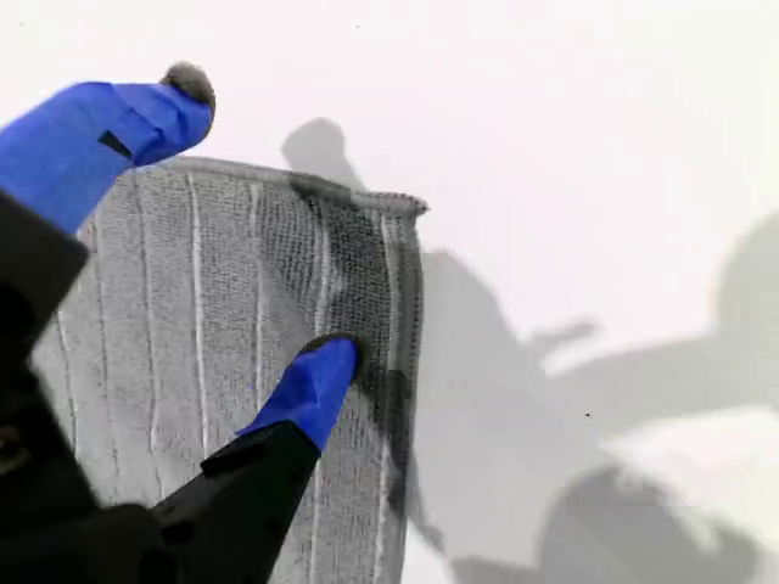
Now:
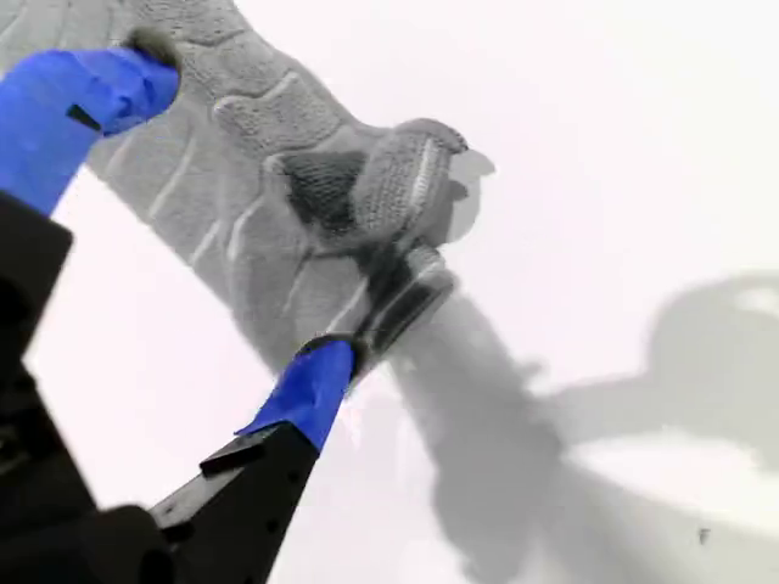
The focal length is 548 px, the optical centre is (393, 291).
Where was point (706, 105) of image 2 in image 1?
[515, 450]
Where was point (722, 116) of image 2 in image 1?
[533, 457]
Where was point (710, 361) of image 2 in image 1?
out of view
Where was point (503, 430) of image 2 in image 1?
out of view
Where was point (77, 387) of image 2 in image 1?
out of view
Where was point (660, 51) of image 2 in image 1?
[457, 414]
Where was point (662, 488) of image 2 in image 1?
out of view
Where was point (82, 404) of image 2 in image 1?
out of view
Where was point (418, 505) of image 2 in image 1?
out of view
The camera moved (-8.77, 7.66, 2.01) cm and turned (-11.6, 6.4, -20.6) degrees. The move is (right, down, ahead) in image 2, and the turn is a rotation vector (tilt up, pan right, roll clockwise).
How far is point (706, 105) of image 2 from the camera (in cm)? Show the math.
Match in image 1: (515, 450)
Lens distortion: small
Without the rotation = (515, 450) rotated by (11.6, -6.4, 20.6) degrees = (409, 356)
Parallax in x = 409 - 706 = -297 px
Pixels from centre = 409 - 393 = 16 px
Depth = (focal length * move right - pixels from centre * move ahead) / parallax = (548 * (-8.77) - 16 * 2.01) / (-297) = (-4805.96 - 32.16) / (-297) = -4838.12 / (-297) = 16.3 cm
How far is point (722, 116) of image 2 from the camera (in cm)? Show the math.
Match in image 1: (533, 457)
Lens distortion: small
Without the rotation = (533, 457) rotated by (11.6, -6.4, 20.6) degrees = (422, 367)
Parallax in x = 422 - 722 = -300 px
Pixels from centre = 422 - 393 = 29 px
Depth = (focal length * move right - pixels from centre * move ahead) / parallax = (548 * (-8.77) - 29 * 2.01) / (-300) = (-4805.96 - 58.29) / (-300) = -4864.25 / (-300) = 16.2 cm
